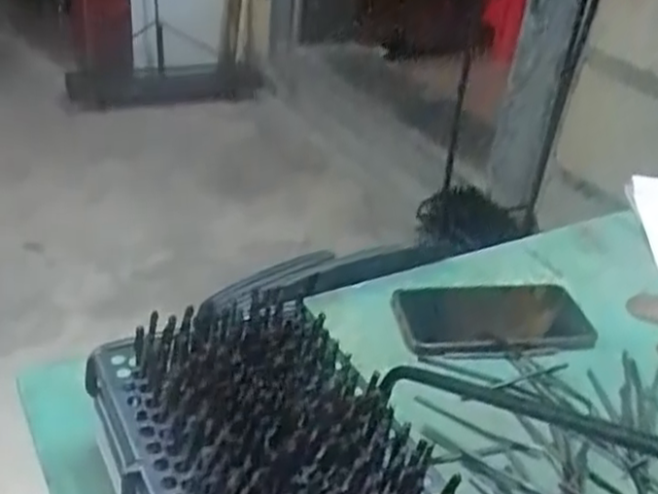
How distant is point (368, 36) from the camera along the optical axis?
2.19 meters

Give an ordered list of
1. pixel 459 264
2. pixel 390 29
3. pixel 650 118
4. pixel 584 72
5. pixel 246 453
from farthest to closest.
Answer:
pixel 390 29
pixel 584 72
pixel 650 118
pixel 459 264
pixel 246 453

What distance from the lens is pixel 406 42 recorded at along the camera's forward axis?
7.551 feet

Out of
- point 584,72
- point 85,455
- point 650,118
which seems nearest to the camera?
point 85,455

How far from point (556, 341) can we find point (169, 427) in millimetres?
369

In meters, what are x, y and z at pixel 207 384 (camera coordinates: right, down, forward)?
(-0.066, 0.074, 0.398)

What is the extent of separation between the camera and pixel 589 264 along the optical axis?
753mm

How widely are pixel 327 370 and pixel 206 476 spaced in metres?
0.09

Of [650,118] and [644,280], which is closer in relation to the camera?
[644,280]

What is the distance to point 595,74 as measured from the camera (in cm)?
147.1

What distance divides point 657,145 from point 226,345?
1.15 m

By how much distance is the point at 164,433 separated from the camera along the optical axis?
0.39 metres

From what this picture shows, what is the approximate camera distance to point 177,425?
390 millimetres

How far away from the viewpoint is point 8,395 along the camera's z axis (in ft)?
4.11

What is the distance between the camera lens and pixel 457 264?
28.05 inches

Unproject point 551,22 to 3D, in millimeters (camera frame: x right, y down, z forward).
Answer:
(444, -448, 1500)

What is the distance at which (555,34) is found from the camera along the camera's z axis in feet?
4.91

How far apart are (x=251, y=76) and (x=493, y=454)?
233.8cm

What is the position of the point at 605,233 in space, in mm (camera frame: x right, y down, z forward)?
(288, -14, 787)

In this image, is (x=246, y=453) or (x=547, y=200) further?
(x=547, y=200)

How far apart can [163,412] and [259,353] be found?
6.0 centimetres

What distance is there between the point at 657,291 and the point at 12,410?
3.388 ft

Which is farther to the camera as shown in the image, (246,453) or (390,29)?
(390,29)
